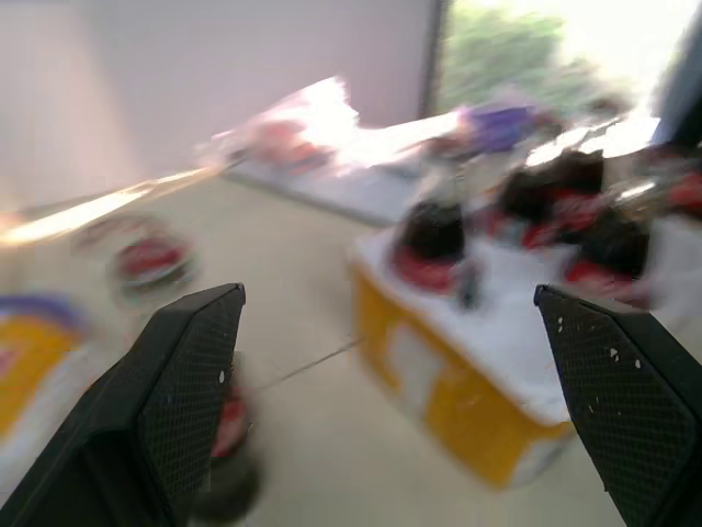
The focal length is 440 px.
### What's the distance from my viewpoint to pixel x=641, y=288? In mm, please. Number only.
267

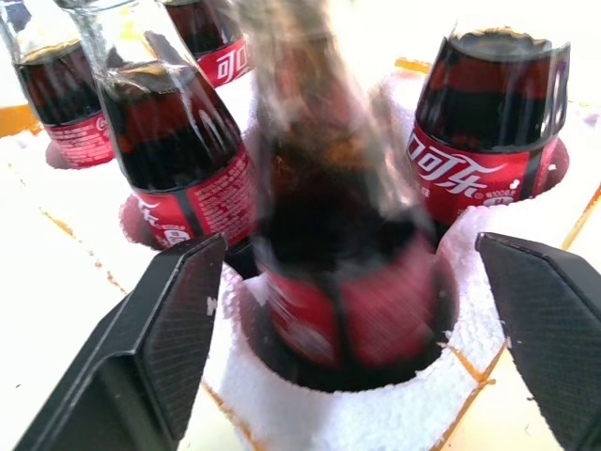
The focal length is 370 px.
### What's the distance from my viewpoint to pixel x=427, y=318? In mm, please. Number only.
104

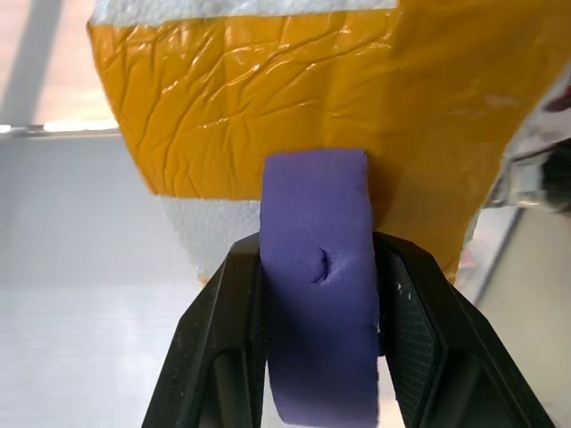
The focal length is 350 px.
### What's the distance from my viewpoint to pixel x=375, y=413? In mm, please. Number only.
81

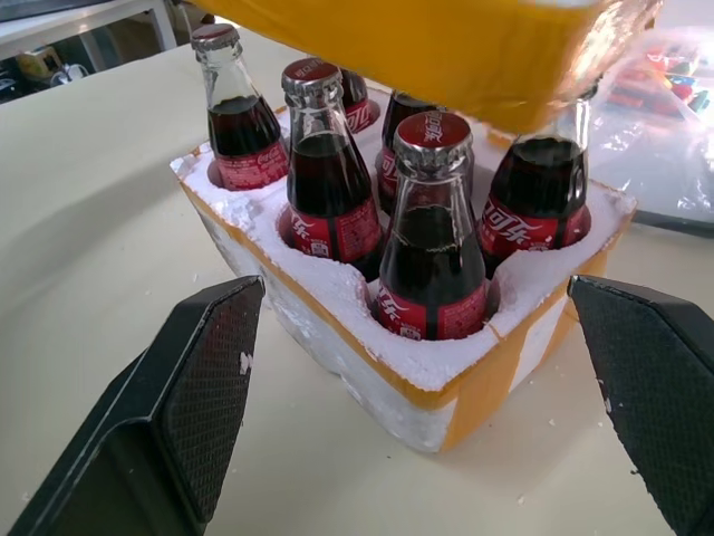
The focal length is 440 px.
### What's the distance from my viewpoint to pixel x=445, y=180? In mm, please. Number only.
155

